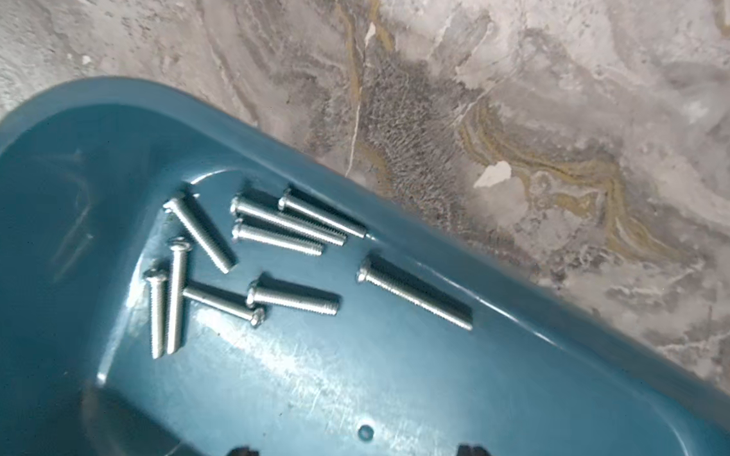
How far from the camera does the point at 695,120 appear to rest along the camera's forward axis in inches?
5.39

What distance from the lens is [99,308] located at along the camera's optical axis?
164mm

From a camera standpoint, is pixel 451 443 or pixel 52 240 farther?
pixel 451 443

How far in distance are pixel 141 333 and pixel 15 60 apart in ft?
0.38

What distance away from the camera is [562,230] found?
0.484 ft

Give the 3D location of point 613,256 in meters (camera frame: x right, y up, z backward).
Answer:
(0.084, -0.009, -0.146)

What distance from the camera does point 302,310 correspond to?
0.536 ft

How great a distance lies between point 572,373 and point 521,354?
0.059 ft

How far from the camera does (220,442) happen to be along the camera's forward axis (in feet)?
0.58

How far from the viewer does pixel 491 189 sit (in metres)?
0.15

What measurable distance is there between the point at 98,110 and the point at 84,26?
0.299ft

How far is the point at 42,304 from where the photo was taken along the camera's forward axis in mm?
137

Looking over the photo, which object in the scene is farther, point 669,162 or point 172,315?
point 172,315

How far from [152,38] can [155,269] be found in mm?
82

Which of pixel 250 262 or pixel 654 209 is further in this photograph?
pixel 250 262

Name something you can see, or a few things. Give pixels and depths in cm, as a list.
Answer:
- table [637, 12]: 13.6 cm
- tray [4, 444]: 14.6 cm
- screws [296, 299]: 16.0 cm

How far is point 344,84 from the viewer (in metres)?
0.15

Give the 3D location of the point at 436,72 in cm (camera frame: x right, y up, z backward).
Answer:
(2.4, 5.0, -14.8)
